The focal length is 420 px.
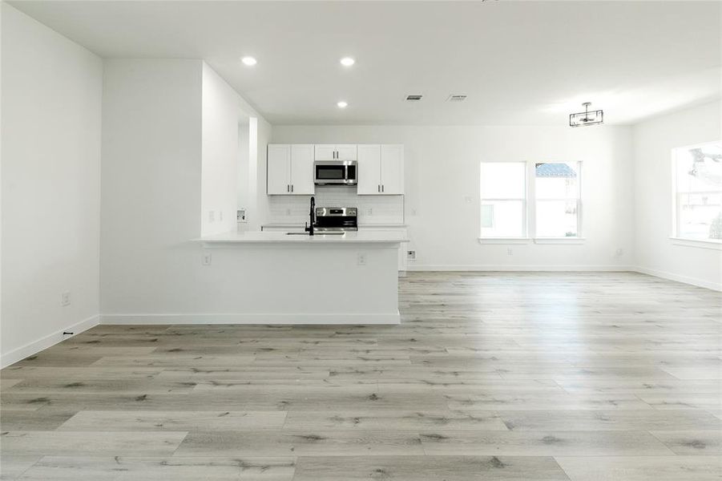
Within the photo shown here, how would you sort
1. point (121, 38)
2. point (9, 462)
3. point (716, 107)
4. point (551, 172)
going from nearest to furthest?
point (9, 462) → point (121, 38) → point (716, 107) → point (551, 172)

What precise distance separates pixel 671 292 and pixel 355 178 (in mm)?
4810

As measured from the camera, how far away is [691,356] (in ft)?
10.1

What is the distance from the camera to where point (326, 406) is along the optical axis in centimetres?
224

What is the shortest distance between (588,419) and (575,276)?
5407 mm

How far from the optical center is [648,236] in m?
7.17

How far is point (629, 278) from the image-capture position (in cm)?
674

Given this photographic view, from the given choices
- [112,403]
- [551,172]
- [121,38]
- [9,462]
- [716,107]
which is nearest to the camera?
[9,462]

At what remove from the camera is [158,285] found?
399cm

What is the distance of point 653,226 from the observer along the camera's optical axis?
7035mm

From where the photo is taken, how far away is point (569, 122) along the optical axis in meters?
6.43

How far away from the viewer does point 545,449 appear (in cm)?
183

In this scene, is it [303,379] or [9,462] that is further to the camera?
[303,379]

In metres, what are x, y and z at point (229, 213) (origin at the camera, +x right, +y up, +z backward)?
(-1.52, 0.31, -4.81)

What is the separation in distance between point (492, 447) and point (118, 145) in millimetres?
3990

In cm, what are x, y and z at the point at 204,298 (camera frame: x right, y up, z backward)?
(-151, -56, -402)

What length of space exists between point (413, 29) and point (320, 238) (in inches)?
77.8

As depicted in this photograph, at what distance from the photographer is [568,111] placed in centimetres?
623

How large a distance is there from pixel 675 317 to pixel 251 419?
4.37 m

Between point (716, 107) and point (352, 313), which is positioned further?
point (716, 107)

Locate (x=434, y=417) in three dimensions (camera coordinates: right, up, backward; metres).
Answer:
(0.38, -0.90, -2.12)

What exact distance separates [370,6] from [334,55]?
1.02 meters
